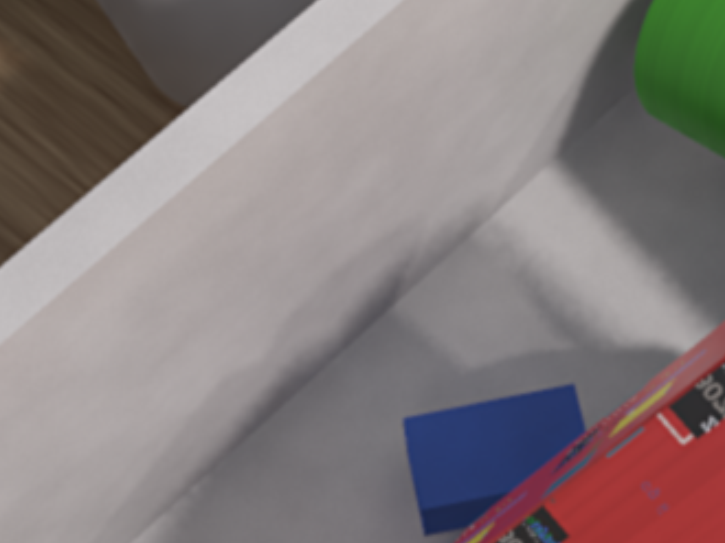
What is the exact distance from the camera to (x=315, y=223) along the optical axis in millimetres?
376

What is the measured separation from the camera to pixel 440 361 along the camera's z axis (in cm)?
46.8

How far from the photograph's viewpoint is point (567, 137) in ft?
1.583

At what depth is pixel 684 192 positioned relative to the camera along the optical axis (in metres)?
0.483

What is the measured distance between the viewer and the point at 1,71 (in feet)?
1.689

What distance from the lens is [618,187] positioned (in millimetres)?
485

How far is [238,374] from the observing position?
1.362 feet
